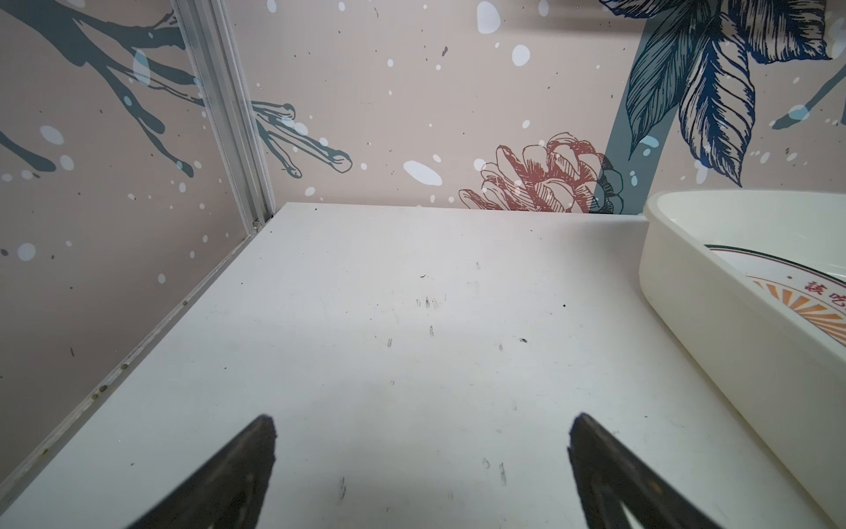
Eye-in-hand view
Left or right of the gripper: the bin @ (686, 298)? Should be right.
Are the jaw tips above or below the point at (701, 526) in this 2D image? In the 2D image, the jaw tips are above the point at (701, 526).
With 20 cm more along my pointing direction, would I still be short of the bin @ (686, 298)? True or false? False
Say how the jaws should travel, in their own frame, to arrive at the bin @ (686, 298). You'd move 21.9 cm to the right, 4.8 cm down and 13.8 cm forward.
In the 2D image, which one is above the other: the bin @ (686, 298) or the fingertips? The bin @ (686, 298) appears above the fingertips in the 2D image.
